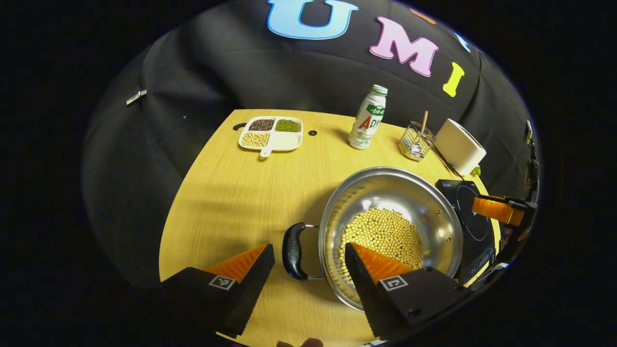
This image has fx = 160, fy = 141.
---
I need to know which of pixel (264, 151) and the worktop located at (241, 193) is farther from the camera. pixel (264, 151)
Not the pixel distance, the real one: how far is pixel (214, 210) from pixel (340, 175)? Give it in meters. 0.262
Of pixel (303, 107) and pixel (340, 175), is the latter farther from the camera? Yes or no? No.
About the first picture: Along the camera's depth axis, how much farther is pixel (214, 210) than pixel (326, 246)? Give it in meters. 0.071
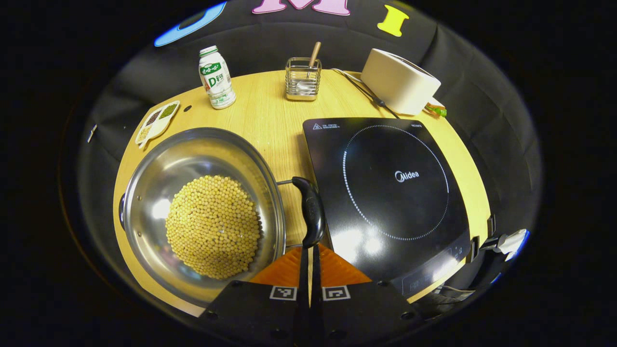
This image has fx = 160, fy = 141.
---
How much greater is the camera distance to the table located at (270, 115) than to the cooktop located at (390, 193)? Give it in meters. 0.121
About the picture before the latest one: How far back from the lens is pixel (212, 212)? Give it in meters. 0.228
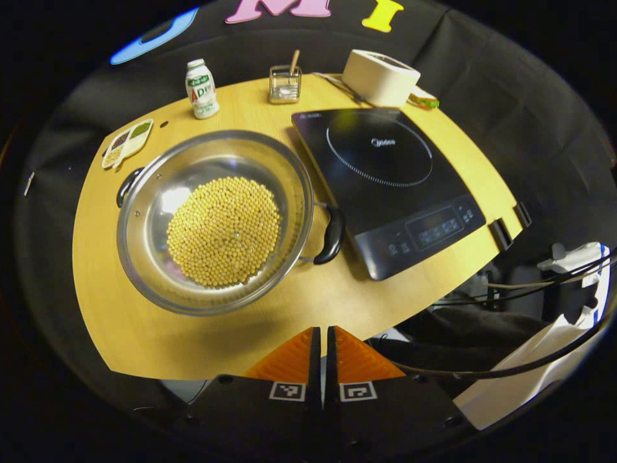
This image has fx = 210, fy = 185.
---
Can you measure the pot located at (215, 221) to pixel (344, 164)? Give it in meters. 0.211
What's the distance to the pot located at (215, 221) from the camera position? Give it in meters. 0.277
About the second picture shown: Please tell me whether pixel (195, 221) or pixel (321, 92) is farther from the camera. pixel (321, 92)
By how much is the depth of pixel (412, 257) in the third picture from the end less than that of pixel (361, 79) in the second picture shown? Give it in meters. 0.195
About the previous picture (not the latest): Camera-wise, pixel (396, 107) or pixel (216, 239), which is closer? pixel (216, 239)
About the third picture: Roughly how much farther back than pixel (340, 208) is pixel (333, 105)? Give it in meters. 0.171
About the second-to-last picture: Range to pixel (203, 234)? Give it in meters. 0.175
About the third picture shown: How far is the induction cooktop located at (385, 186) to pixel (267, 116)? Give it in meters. 0.331
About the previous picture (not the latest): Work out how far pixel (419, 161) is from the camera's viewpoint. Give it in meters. 0.200
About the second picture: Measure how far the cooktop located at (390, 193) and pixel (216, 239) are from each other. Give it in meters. 0.249
